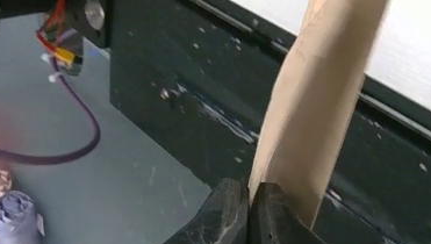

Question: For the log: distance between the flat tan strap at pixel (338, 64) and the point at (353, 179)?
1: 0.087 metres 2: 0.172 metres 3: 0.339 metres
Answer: 2: 0.172 metres

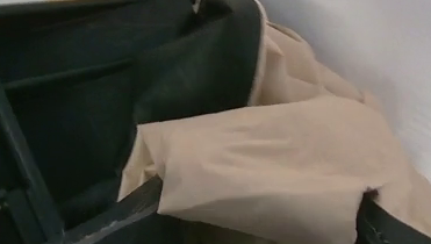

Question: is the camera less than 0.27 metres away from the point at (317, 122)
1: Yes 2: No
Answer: 1: Yes

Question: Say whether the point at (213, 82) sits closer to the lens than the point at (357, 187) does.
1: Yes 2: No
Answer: 2: No

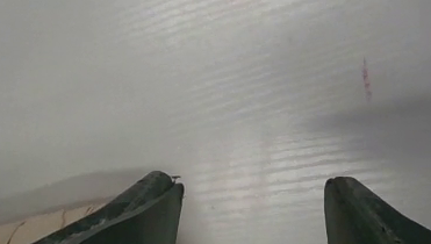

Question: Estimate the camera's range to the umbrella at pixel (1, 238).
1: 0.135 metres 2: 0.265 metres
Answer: 2: 0.265 metres

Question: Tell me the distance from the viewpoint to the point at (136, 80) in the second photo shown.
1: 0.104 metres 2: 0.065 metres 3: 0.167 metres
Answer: 3: 0.167 metres

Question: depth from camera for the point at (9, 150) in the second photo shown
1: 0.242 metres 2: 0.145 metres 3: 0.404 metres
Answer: 2: 0.145 metres

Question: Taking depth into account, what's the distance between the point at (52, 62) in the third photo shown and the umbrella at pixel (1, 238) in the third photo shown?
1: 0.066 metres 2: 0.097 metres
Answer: 2: 0.097 metres

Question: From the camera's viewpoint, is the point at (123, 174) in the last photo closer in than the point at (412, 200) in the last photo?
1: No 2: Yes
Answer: 1: No

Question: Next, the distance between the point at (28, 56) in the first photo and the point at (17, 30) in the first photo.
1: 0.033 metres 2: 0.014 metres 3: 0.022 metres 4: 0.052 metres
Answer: 1: 0.033 metres

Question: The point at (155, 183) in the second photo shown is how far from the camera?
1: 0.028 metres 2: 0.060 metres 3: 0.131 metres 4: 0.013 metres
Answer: 3: 0.131 metres

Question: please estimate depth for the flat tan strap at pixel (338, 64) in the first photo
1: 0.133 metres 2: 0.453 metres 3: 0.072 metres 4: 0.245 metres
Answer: 1: 0.133 metres

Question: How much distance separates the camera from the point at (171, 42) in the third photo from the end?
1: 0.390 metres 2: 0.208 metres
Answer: 1: 0.390 metres

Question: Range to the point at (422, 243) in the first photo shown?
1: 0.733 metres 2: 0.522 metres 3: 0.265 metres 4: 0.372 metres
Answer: 3: 0.265 metres

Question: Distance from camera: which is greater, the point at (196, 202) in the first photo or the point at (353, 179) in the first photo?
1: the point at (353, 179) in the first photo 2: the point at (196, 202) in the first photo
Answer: 2: the point at (196, 202) in the first photo

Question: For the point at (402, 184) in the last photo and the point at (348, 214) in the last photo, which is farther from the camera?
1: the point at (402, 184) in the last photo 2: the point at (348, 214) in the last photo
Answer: 1: the point at (402, 184) in the last photo

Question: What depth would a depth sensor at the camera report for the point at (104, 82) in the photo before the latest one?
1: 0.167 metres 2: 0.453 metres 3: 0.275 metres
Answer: 1: 0.167 metres

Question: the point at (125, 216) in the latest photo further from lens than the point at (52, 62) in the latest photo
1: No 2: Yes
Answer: 1: No

